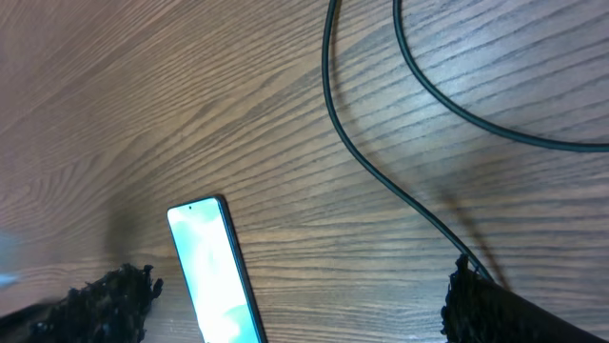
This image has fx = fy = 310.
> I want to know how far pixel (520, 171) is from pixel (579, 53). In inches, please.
Just about 2.6 inches.
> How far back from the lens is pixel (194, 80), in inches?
Maybe 10.9 inches.
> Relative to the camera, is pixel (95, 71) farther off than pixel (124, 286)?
Yes.
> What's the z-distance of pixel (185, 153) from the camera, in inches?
It's about 11.6 inches away.
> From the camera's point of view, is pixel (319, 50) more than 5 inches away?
Yes.
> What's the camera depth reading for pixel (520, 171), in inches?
7.0 inches.
